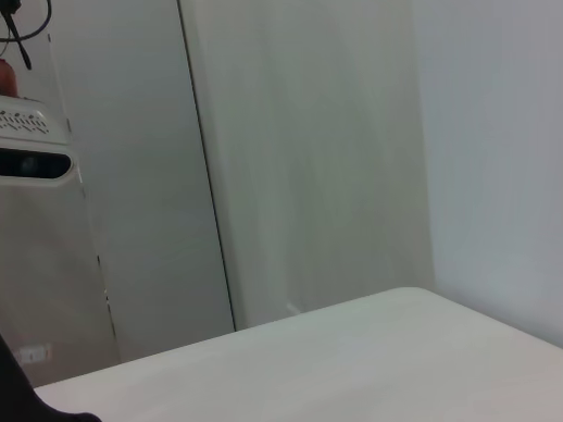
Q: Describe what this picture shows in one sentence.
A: A plain white surface like a tabletop stands in front of pale grey and white upright panels, with part of a white slotted object at the left edge and a black shape in the lower left corner.
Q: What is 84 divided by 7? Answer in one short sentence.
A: 84 divided by 7 is 12.
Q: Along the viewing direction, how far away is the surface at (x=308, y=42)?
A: About 122 centimeters
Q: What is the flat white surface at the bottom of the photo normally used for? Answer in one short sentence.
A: It looks like a tabletop, which is normally used for putting things on.
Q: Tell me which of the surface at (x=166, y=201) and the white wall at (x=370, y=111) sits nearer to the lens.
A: The white wall at (x=370, y=111)
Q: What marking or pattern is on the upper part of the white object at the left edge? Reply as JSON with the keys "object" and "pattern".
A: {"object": "white object at the left edge", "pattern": "rows of small slanted slots"}
